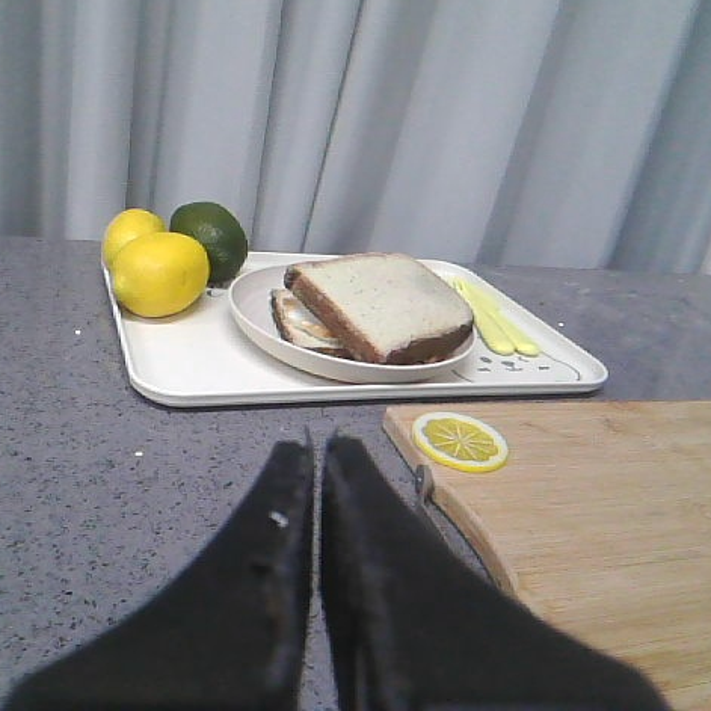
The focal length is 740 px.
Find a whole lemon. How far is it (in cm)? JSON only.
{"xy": [160, 269], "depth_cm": 54.6}
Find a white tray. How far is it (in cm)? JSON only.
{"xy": [190, 357], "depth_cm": 52.5}
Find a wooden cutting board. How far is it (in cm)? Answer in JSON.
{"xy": [637, 521], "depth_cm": 41.7}
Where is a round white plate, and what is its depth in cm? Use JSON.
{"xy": [248, 295], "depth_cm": 61.1}
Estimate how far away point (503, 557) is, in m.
0.361
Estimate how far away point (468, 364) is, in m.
0.600
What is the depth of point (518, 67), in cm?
79.3
